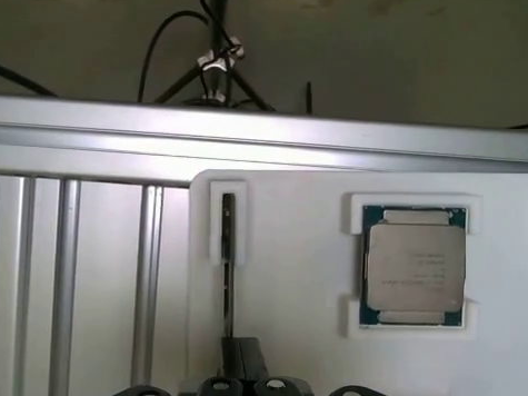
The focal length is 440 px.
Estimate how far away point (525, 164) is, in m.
0.207
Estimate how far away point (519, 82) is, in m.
1.072
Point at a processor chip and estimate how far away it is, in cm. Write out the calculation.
Pixel: (414, 246)
Endpoints: (411, 324), (415, 208)
Apparent span = √((415 − 411)² + (324 − 208)²) = 116 px
Actual span ≈ 5.1 cm
Distance = focal length × actual span / apparent span = 440 × 5.1 / 116 = 19.3 cm
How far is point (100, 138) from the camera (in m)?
0.210
